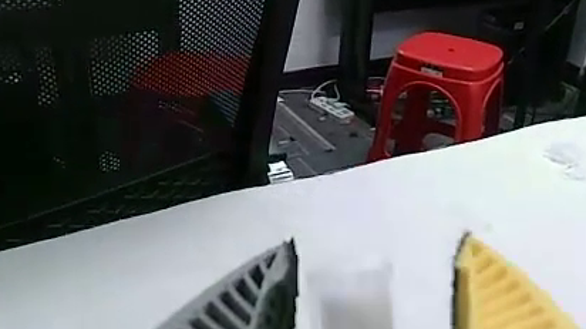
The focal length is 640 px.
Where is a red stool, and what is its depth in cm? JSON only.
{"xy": [438, 87], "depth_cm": 182.5}
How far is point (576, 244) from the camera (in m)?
0.441
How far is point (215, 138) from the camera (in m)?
0.617
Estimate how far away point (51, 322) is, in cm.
35.3
